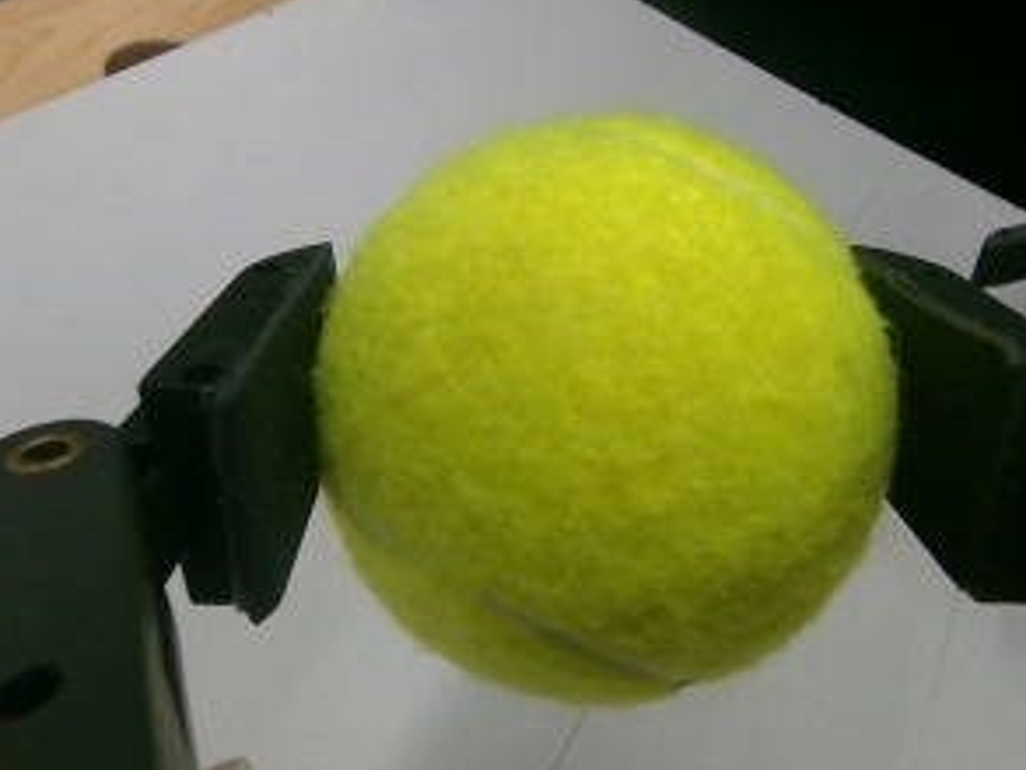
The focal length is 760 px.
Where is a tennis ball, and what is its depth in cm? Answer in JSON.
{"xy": [604, 379], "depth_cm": 7.6}
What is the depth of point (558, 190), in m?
0.081
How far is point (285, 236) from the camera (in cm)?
29.2
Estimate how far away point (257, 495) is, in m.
0.081
